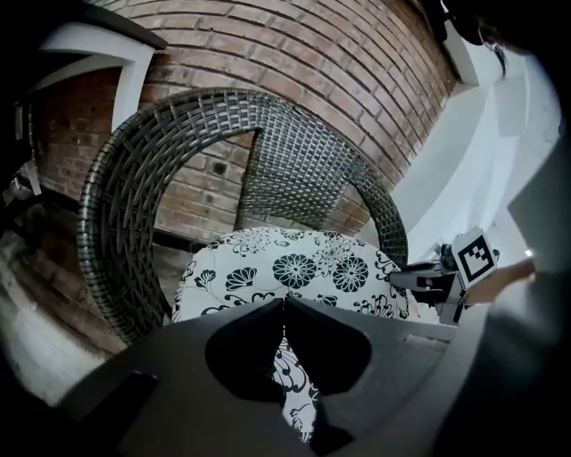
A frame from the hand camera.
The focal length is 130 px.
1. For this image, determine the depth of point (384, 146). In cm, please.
It's about 39 centimeters away.
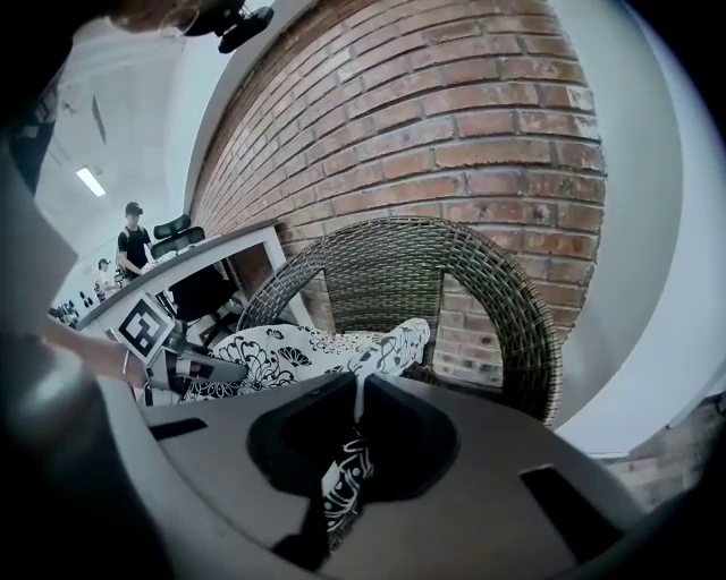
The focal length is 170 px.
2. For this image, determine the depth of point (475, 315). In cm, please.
It's about 41 centimeters away.
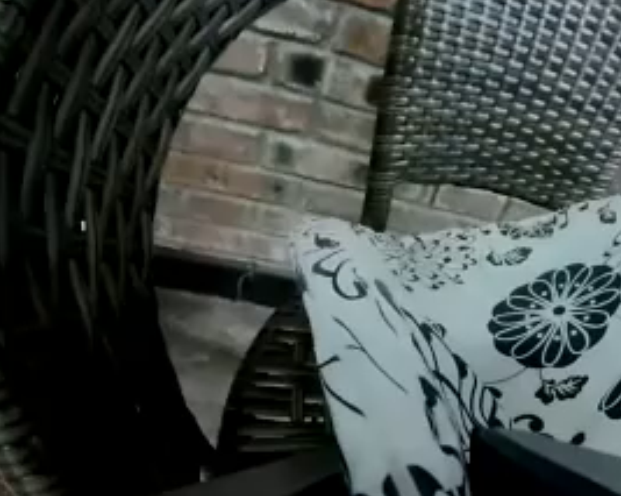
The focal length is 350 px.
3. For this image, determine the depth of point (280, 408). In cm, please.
It's about 18 centimeters away.
